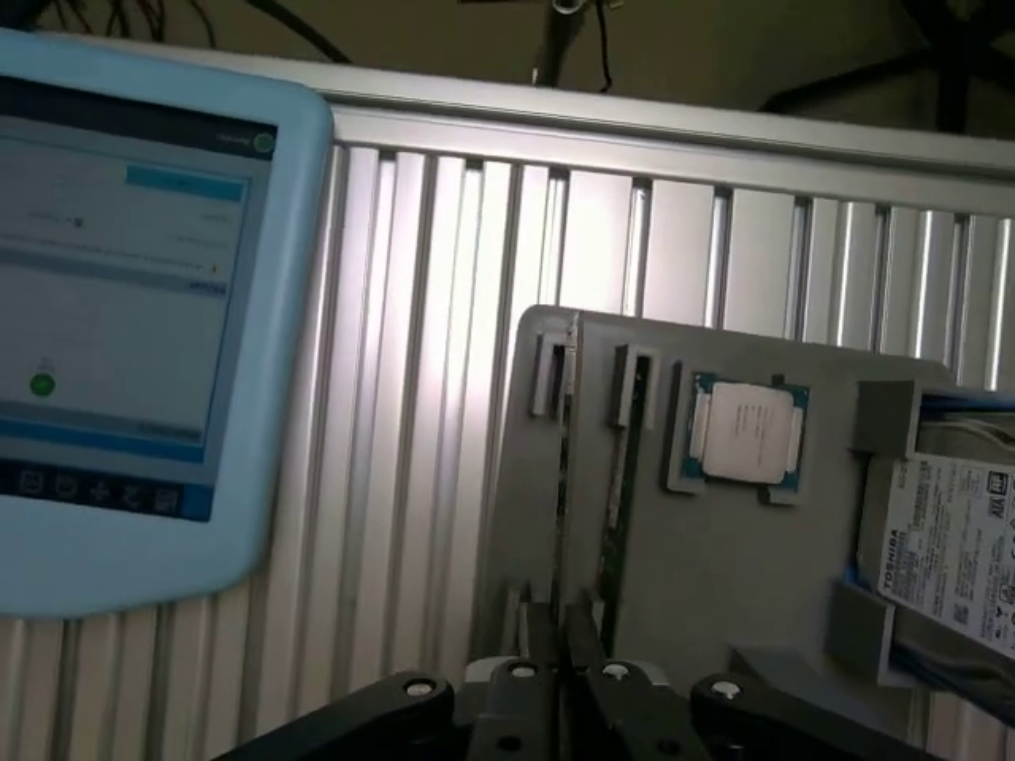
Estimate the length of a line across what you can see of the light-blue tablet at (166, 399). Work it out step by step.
Physical size ~ 21.8 cm
Edges: (166, 62), (166, 600)
Size in the image = 600 - 62 = 538 px
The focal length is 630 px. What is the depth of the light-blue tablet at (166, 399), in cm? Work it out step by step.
Depth = focal length * physical size / size in the image = 630 * 21.8 / 538 = 25.5 cm
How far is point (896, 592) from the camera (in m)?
0.251
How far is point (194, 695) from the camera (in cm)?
28.0
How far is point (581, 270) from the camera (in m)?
0.293
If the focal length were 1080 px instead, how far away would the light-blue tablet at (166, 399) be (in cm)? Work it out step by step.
Depth = focal length * physical size / size in the image = 1080 * 21.8 / 538 = 43.8 cm
